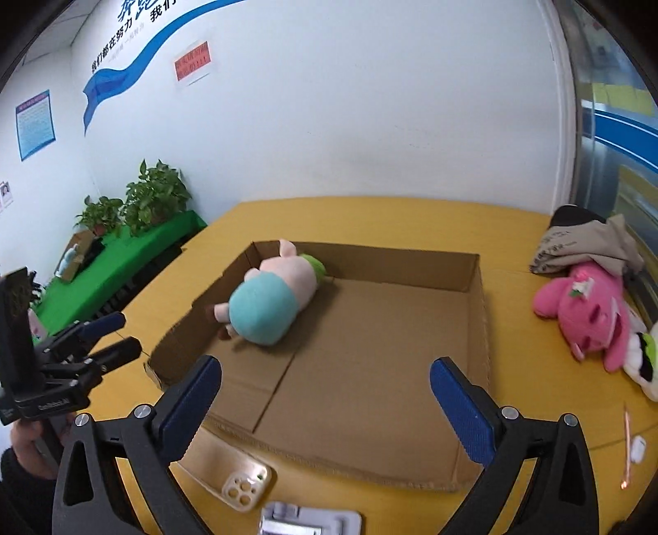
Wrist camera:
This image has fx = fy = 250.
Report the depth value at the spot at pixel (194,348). Approximately 0.383 meters
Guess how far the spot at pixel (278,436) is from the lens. Approximately 0.272 meters
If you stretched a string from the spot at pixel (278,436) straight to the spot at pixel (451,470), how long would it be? Approximately 0.215 meters
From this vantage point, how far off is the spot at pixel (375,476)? Approximately 0.216 meters
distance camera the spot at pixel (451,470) Approximately 0.199 meters
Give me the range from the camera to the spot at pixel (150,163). Approximately 1.087 meters
